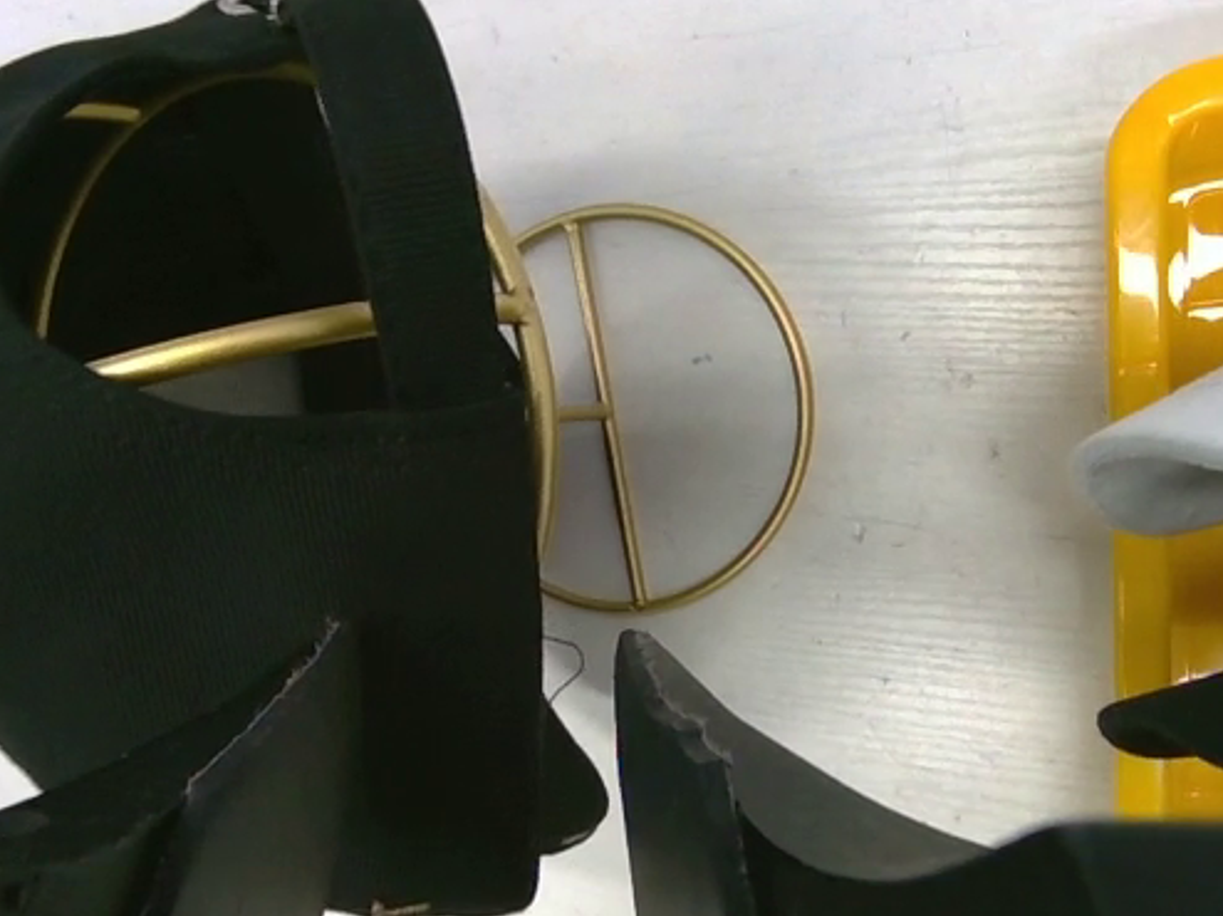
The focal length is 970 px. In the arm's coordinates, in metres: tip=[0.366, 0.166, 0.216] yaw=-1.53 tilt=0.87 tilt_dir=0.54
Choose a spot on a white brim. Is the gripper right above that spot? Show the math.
White brim: pixel (1219, 444)
Spot straight below the gripper: (489, 650)
Offset right in the image ≈ 0.094 m
Offset up in the image ≈ 0.034 m
Image right, in the arm's axes = (cos(yaw), sin(yaw)) = (cos(-1.53), sin(-1.53)) = (0.041, -0.999)
Image up, in the arm's axes = (-sin(yaw), cos(yaw)) = (0.999, 0.041)
Move = offset right × image right + offset up × image up = 0.094 × (0.041, -0.999) + 0.034 × (0.999, 0.041) = (0.038, -0.093) m
Target = tip + move = (0.366, 0.166) + (0.038, -0.093) = (0.404, 0.073) m
Length of the move = √(0.038² + (-0.093)²) = 0.100 m
Lined up (within 0.02 m)? 0.100 ≥ 0.02, so no
